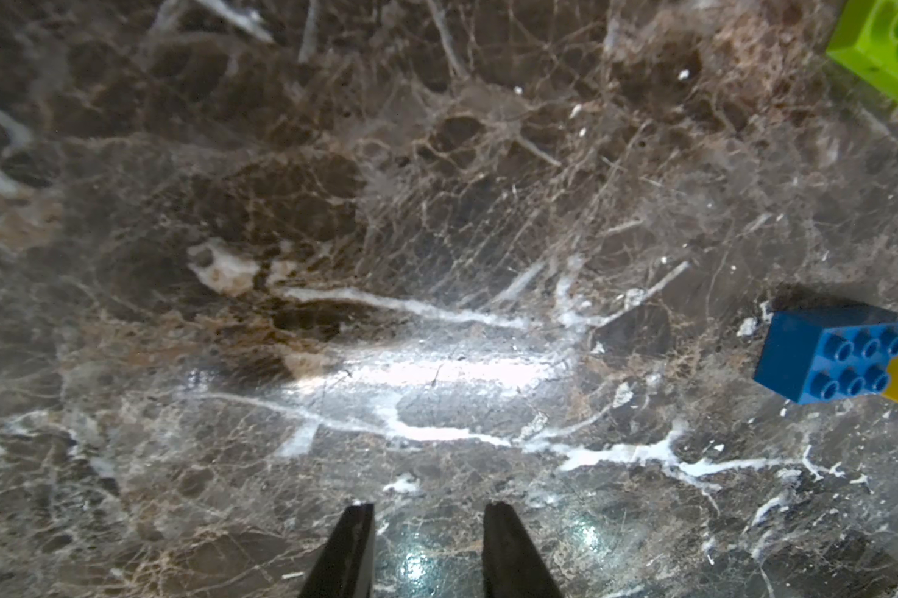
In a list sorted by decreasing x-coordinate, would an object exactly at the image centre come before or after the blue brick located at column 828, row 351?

after

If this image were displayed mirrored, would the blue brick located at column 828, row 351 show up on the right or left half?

left

